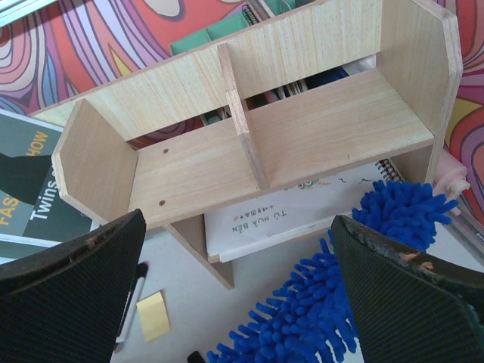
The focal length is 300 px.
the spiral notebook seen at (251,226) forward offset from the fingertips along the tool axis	15.6 centimeters
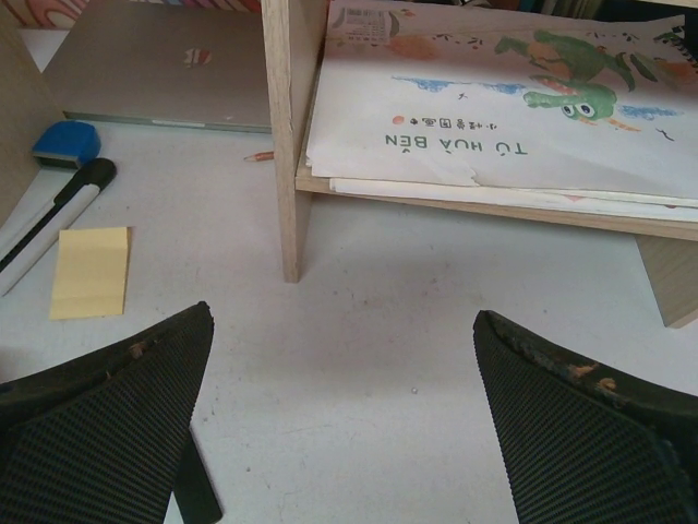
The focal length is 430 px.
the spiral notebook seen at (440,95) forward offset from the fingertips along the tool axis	18.0 centimeters
